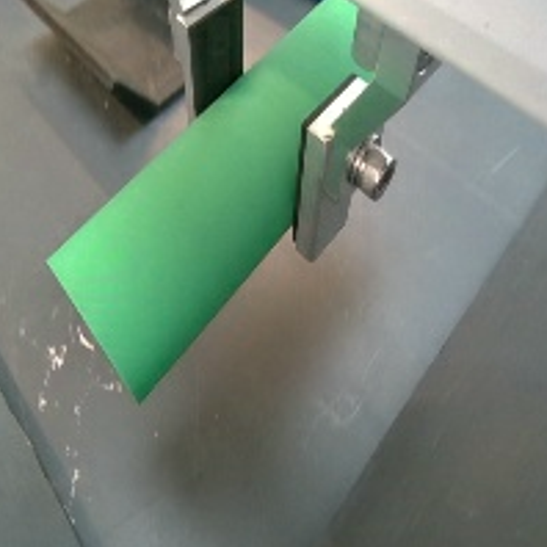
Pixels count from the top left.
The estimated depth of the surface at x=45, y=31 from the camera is 0.326 metres.
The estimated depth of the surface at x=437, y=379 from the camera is 0.202 metres.
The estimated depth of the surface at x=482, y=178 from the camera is 0.271 metres.
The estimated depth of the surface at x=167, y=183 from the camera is 0.114 metres.
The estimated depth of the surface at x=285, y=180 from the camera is 0.125 metres.
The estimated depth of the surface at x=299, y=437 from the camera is 0.202 metres.
